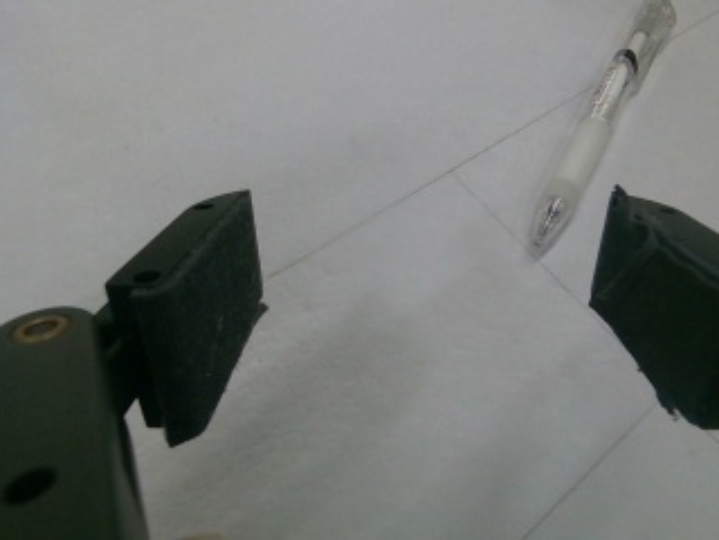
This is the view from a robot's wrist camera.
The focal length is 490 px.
Operator: Quick one: depth of the pen at (x=596, y=136)? Use m.
Robot: 0.169 m
Operator: Looking from the camera, how much further away is point (x=432, y=388) than point (x=185, y=304)? Use m.
Robot: 0.052 m
Operator: Estimate depth: point (x=443, y=444). Use m.
Robot: 0.122 m
Operator: How much distance separates the camera from point (x=205, y=381)? Use m.
Robot: 0.085 m
Operator: Is the camera more than 0.07 m away from point (x=621, y=376)? Answer yes or no.
Robot: yes
